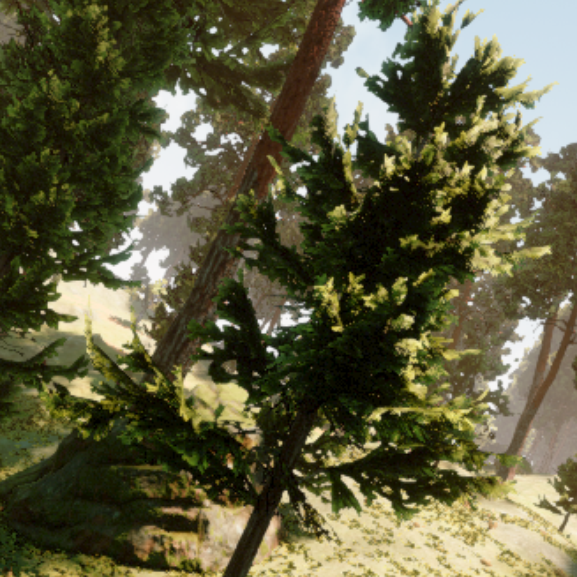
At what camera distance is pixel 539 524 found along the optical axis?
91.0 ft

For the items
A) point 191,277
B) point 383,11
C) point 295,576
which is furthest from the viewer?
point 191,277

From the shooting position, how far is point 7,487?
2126 cm

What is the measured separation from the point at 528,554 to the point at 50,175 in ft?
75.0

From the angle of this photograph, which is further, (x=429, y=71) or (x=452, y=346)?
(x=452, y=346)

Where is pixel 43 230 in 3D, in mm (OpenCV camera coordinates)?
(-7692, -1707, 17474)

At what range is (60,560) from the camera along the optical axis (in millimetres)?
16831

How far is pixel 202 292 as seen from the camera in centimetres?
2282

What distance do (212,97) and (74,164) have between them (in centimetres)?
1796

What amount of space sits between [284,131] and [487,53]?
1068 centimetres

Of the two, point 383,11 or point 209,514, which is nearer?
point 209,514

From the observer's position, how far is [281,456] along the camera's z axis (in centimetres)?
1204

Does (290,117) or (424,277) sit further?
(290,117)

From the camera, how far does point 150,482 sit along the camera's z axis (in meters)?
18.3

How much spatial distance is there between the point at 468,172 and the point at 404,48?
4.92 metres

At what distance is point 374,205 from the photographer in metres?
10.4

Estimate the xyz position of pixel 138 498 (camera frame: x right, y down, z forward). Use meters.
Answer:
(-5.16, 7.22, 18.15)

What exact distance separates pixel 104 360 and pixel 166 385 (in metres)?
1.20

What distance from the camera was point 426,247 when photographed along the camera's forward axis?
9.83m

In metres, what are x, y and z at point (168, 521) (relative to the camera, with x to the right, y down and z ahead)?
(-4.19, 8.11, 18.34)

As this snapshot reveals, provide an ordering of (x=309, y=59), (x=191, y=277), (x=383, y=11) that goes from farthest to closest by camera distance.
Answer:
(x=191, y=277) → (x=309, y=59) → (x=383, y=11)

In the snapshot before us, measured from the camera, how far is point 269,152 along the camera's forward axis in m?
23.5

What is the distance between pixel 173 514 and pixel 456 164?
14.2 metres
